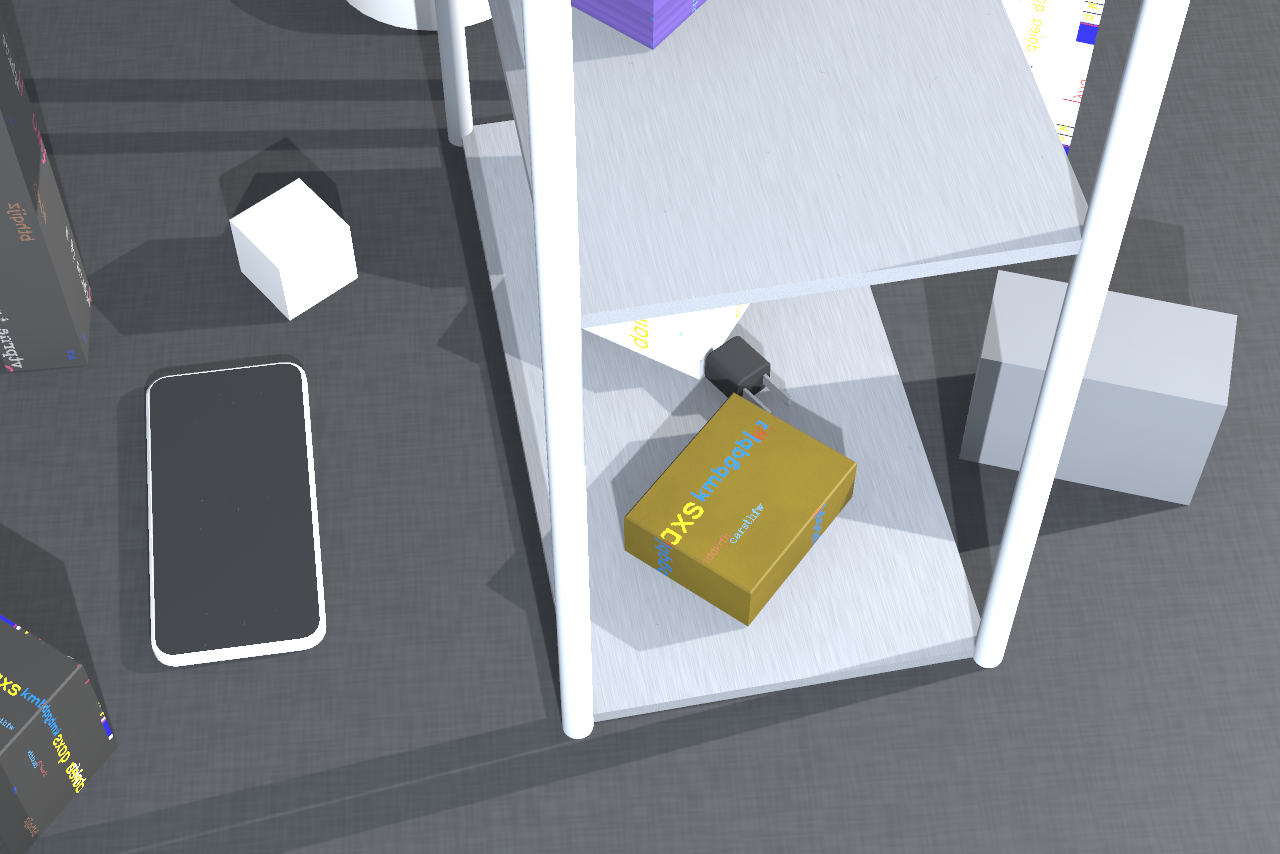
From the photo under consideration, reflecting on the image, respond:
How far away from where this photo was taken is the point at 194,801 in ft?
2.914

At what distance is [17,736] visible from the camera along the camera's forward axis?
826mm

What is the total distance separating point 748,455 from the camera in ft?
3.111

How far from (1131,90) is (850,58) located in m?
0.136

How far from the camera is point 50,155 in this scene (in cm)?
110.0

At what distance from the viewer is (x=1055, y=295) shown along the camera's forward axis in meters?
0.949

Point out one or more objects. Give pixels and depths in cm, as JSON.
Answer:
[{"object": "block", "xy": [1124, 393], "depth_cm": 92.4}, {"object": "cube", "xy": [294, 248], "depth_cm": 101.0}]

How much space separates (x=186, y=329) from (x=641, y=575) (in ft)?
0.864

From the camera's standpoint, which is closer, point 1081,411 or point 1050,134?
point 1050,134

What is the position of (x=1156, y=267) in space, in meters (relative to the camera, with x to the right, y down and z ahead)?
(0.256, -0.079, 1.059)

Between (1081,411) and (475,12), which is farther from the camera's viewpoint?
(475,12)

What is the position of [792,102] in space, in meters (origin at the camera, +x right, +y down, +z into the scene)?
(0.053, -0.113, 0.740)

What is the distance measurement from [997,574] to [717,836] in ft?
0.517

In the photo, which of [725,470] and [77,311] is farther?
[77,311]

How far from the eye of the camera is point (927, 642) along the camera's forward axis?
0.926 metres

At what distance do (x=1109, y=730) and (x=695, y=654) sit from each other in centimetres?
17.9

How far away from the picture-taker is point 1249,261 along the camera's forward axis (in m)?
1.061

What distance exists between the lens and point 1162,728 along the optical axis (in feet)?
2.984
